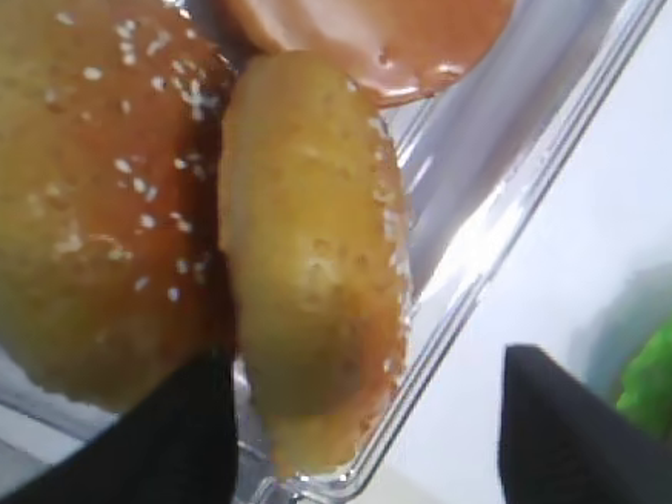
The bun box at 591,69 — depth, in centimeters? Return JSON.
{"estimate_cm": 23.5}
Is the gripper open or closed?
It's open.
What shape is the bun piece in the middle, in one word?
Oval
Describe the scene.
A clear plastic container holds golden-brown bun pieces, some sprinkled with sesame seeds, and a shiny reddish-brown item. It sits on a white surface, with something bright green at the right edge. Two dark, blurry gripper fingers show at the bottom.
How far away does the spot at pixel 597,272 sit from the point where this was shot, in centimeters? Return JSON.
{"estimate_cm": 27.4}
